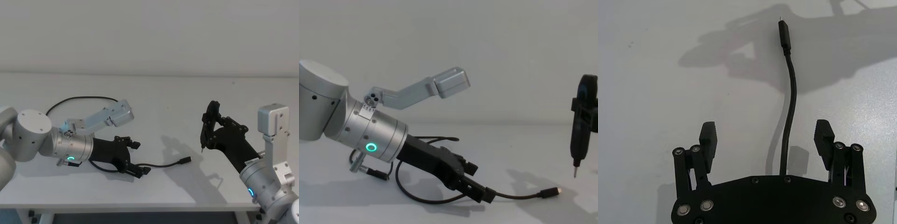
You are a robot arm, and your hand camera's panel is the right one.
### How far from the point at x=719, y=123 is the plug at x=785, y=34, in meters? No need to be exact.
approx 0.11m

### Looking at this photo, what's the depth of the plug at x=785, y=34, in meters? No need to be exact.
Around 0.23m.

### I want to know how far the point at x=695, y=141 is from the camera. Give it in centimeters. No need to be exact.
20cm, roughly.

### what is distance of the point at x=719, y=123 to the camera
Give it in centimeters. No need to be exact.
Estimated at 21cm.

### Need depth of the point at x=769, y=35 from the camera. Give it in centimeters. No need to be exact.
The point at x=769, y=35 sits about 24cm away.

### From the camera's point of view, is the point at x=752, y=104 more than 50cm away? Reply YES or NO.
NO

